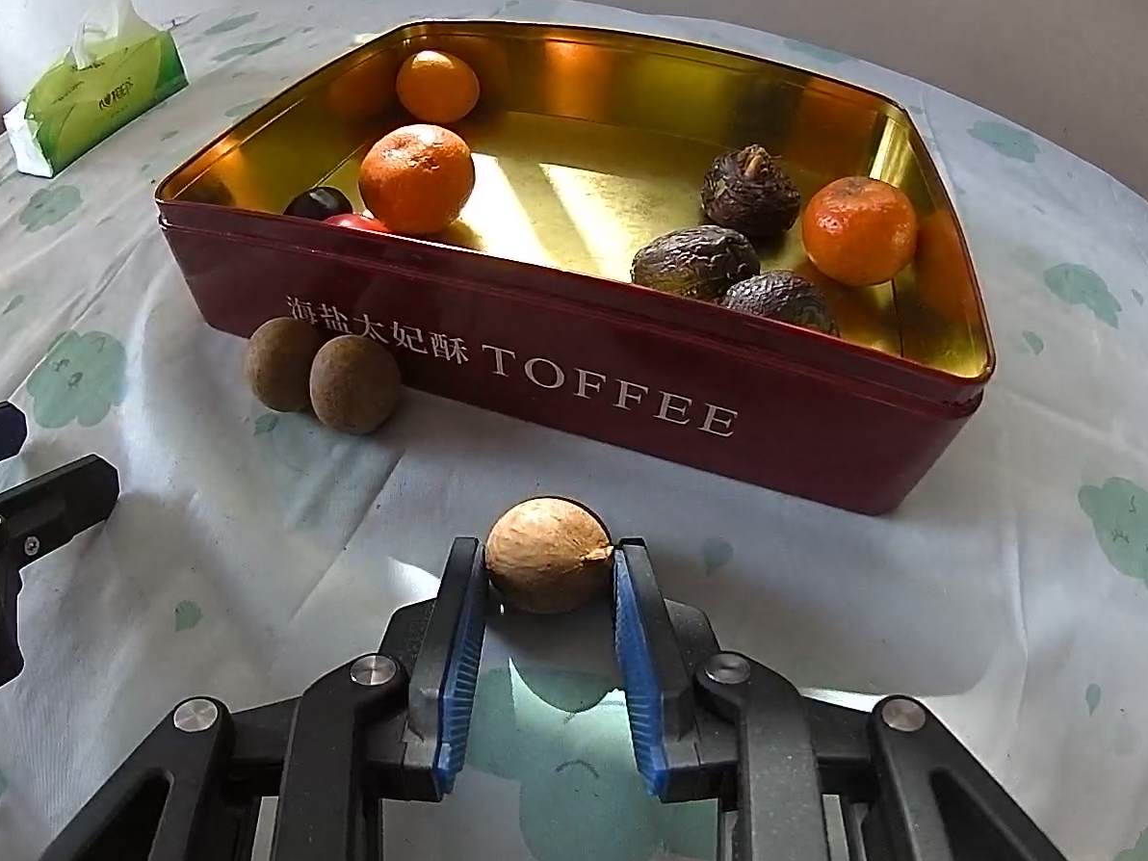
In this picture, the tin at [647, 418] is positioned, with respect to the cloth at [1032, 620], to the left.
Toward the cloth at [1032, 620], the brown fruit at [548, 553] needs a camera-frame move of 13.1cm right, 3.0cm down and 0.2cm forward.
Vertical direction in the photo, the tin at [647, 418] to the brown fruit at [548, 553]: down.
